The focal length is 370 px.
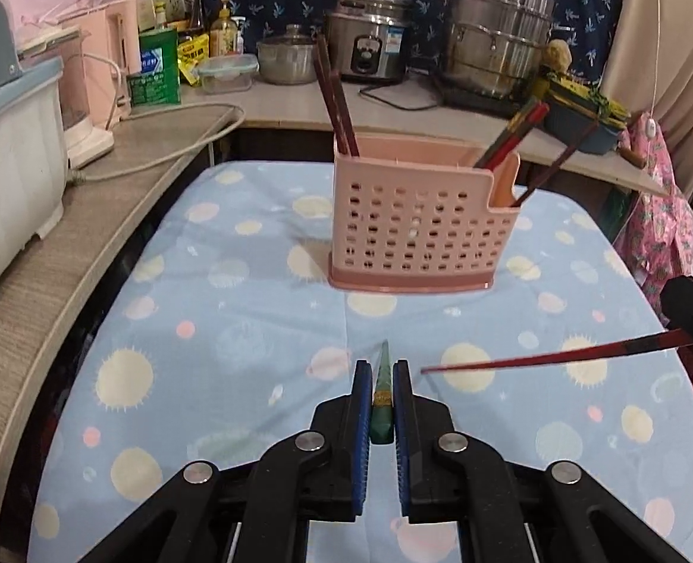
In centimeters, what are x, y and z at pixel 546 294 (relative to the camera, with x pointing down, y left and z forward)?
(1.6, -23.7, 39.0)

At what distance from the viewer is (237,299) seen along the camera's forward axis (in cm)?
36.1

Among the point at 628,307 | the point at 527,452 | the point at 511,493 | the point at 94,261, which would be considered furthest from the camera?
the point at 628,307

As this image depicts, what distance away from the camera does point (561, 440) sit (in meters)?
0.260

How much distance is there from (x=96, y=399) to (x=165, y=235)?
0.231 meters

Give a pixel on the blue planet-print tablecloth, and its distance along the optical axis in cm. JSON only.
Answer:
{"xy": [238, 365], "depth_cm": 30.8}

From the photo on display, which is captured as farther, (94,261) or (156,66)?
(156,66)

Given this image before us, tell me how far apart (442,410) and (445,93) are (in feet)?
2.894

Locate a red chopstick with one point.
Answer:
[560, 357]

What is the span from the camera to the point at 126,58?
1.572 feet

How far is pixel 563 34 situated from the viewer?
844mm

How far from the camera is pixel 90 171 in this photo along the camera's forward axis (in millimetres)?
427

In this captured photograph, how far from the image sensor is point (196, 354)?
12.27 inches

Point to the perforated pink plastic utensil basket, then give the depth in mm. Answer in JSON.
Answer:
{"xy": [417, 228], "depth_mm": 330}

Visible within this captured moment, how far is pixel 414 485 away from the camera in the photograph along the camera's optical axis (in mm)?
69

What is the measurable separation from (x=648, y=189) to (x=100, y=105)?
122.0 centimetres

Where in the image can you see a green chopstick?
(382, 401)

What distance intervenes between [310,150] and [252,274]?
18.11 inches

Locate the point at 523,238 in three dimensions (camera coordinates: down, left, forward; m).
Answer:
(-0.060, -0.248, 0.471)

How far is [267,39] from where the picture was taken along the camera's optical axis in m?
0.778

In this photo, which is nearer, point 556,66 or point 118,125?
point 118,125
